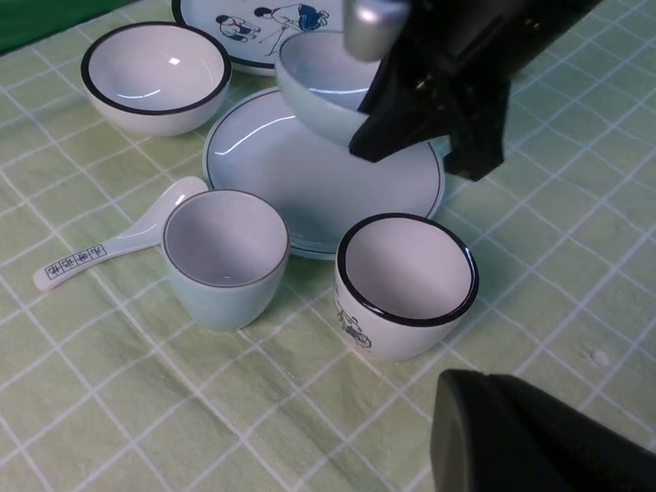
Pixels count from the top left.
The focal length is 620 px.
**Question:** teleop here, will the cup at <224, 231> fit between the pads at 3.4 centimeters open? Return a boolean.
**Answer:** False

